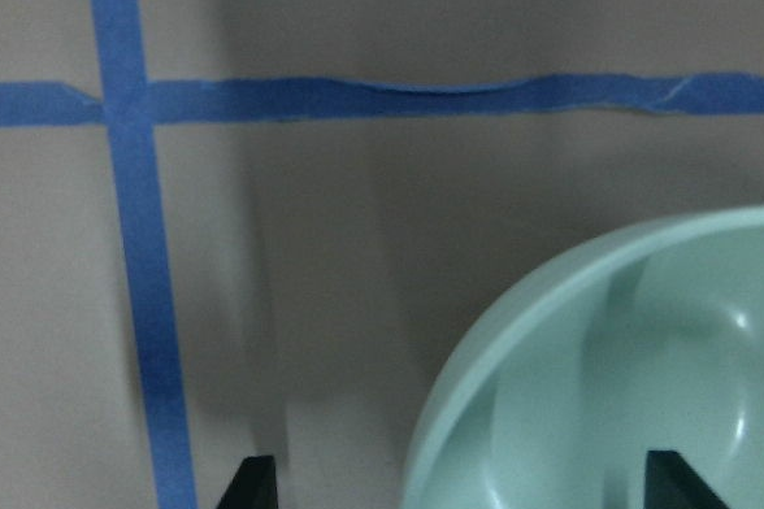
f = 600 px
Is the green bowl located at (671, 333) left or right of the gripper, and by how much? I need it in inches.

2.2 in to the right

